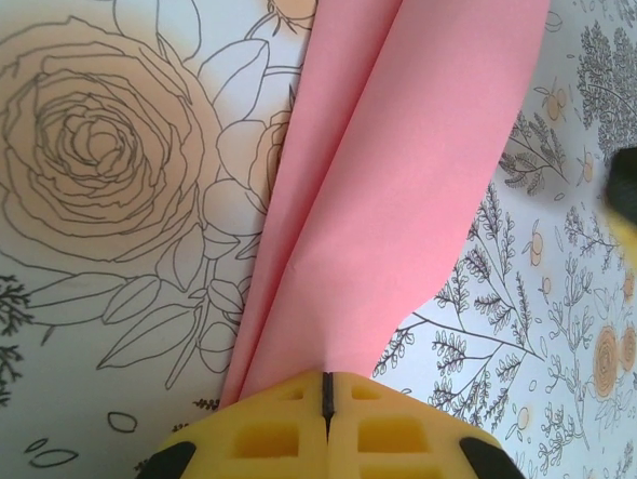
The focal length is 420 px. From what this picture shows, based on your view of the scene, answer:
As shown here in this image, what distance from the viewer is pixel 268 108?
0.292 ft

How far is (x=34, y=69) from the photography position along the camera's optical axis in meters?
0.063

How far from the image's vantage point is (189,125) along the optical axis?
7.8 cm

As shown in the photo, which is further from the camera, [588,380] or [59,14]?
[588,380]

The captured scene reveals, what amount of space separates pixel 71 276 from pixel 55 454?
0.091ft

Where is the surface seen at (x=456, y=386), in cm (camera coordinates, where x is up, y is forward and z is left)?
(-4.7, 13.5, -4.4)

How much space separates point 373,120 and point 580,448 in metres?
0.205

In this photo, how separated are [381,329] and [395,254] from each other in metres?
0.019

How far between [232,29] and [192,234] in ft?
0.137

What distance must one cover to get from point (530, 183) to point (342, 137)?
0.107 m

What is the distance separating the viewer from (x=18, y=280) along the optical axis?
0.062 meters

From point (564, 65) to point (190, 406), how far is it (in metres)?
0.205

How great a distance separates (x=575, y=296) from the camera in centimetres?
19.8

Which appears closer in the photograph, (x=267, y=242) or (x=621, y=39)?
(x=267, y=242)

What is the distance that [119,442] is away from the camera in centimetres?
7.1

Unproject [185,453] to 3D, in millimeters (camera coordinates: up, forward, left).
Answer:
(-31, 60, 19)

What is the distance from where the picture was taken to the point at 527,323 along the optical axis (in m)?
0.166

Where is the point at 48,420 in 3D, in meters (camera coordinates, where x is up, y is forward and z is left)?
(-0.028, 0.064, 0.042)

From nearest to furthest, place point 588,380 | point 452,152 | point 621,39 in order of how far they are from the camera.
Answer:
point 452,152
point 588,380
point 621,39

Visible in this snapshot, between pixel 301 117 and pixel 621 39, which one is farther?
pixel 621 39

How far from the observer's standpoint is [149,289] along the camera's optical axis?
7.4 cm

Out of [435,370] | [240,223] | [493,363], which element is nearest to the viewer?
[240,223]

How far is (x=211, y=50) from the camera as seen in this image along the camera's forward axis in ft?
0.264
